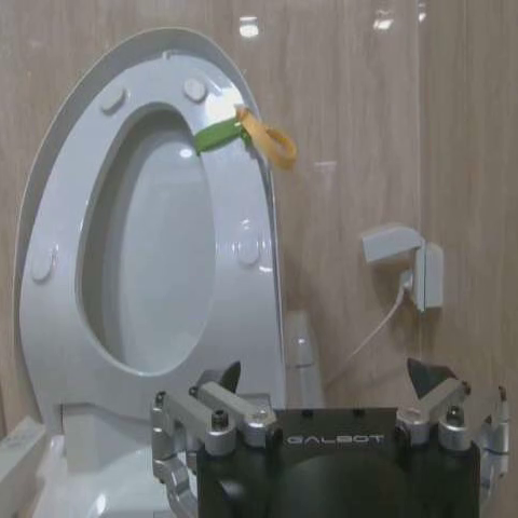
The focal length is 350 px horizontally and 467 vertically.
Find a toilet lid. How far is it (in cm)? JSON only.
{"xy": [147, 283], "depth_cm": 54.0}
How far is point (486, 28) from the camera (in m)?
0.478
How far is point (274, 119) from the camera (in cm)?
78.2
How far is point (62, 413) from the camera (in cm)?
50.7
